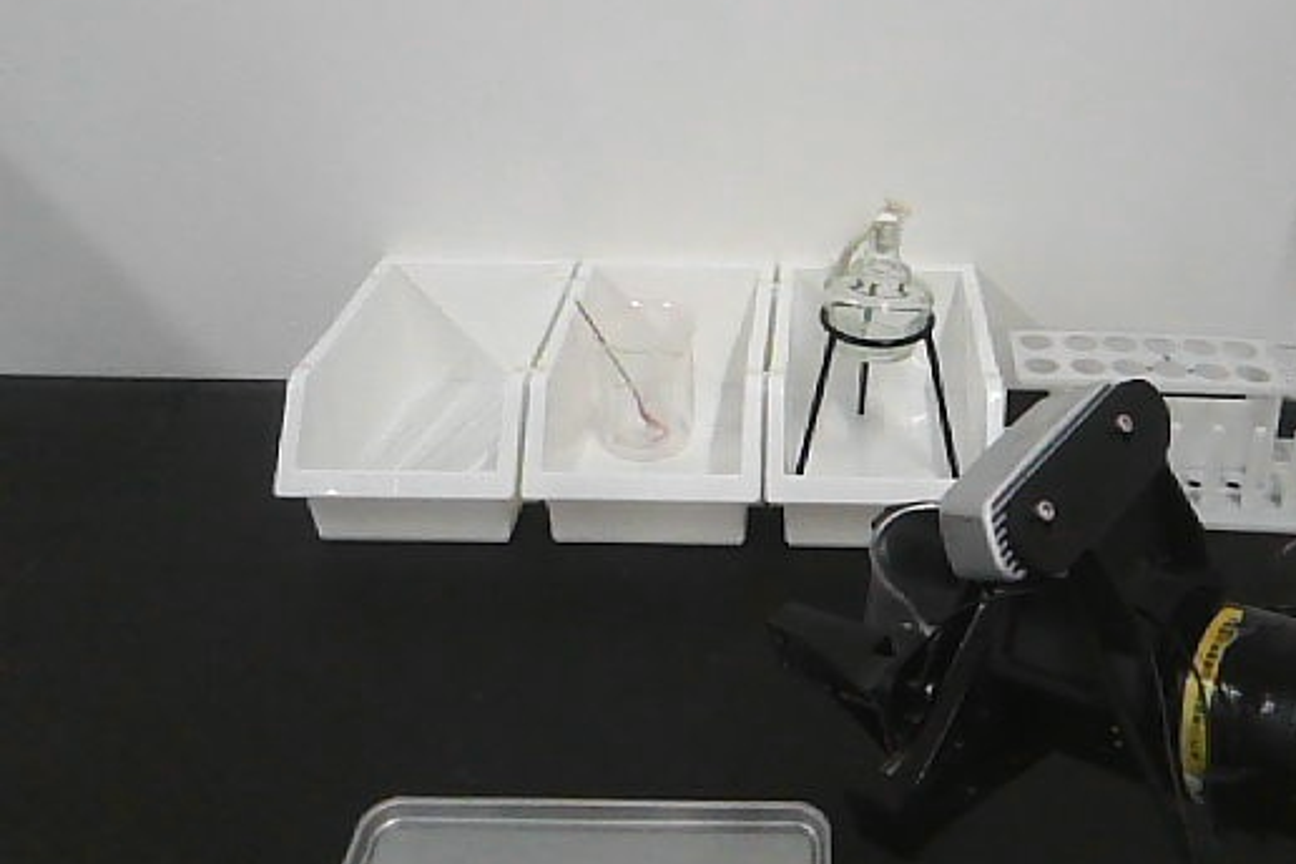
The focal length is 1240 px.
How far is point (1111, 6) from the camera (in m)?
0.89
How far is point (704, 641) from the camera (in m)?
0.77
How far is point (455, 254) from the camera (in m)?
0.97
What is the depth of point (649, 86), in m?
0.92
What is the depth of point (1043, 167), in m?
0.93
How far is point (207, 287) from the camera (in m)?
1.01
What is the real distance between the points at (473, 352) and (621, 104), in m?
0.24
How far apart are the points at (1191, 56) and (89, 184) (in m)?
0.85
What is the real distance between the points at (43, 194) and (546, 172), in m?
0.40
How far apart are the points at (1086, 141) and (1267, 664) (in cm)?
63.4
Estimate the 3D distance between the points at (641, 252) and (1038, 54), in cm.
33.9
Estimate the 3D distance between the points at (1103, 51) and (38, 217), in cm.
83.3
